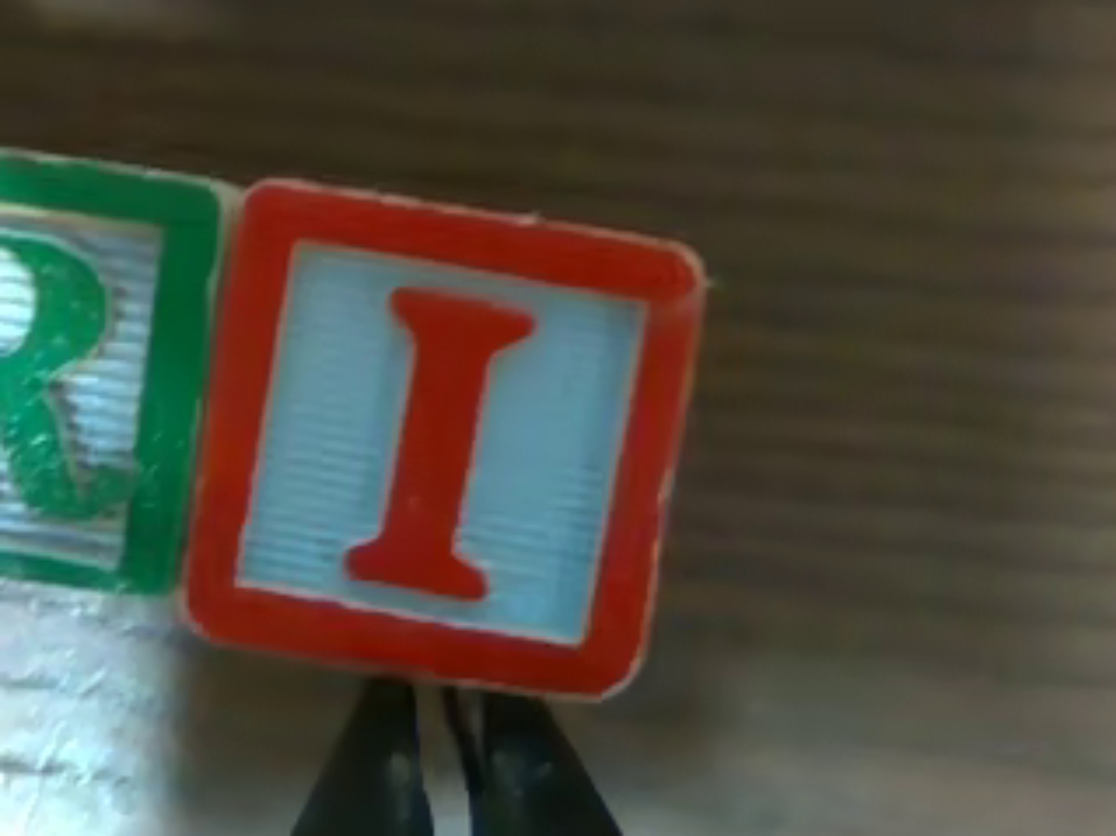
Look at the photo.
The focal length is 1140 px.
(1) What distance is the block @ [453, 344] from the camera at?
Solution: It's 7.2 centimetres away.
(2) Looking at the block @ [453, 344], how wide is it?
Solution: About 2.9 centimetres across.
